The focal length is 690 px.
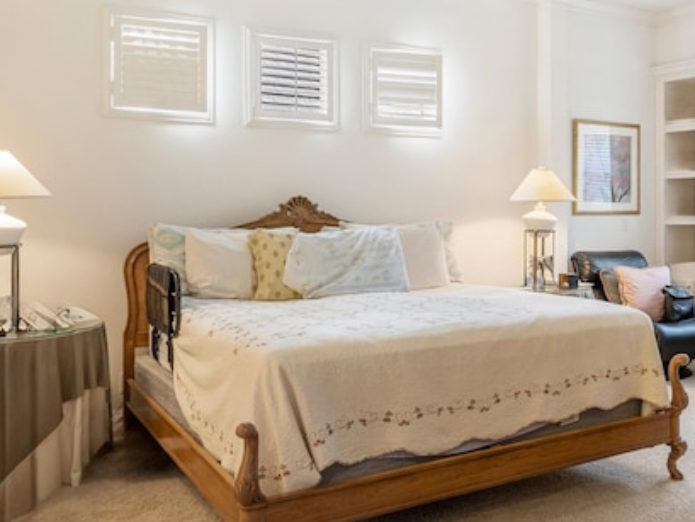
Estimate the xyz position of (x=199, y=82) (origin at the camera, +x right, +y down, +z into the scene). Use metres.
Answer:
(-0.85, -1.03, 4.02)

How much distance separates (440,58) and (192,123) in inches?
73.7

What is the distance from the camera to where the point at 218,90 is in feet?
13.4

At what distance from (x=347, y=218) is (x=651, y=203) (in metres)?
2.95

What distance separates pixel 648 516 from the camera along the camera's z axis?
270 centimetres

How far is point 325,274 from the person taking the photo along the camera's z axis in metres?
3.66

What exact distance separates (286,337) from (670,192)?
4.64 metres

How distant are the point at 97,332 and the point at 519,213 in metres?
3.32

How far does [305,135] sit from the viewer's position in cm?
437

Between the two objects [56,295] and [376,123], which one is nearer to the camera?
[56,295]

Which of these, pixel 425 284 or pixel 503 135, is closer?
pixel 425 284

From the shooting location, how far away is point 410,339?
2504 mm

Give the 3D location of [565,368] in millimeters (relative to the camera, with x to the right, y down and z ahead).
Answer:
(881, 433, 2793)

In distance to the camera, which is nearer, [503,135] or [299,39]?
[299,39]

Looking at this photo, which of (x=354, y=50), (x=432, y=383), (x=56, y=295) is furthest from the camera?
(x=354, y=50)

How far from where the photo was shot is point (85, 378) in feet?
9.75

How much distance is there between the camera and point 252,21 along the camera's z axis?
4.18m

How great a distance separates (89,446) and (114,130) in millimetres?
1684

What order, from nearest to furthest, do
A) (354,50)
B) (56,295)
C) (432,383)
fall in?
1. (432,383)
2. (56,295)
3. (354,50)

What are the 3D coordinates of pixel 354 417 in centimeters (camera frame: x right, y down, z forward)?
(2, 53, 234)

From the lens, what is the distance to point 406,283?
3906mm

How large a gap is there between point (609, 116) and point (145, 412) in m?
4.26

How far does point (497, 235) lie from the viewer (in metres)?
5.18
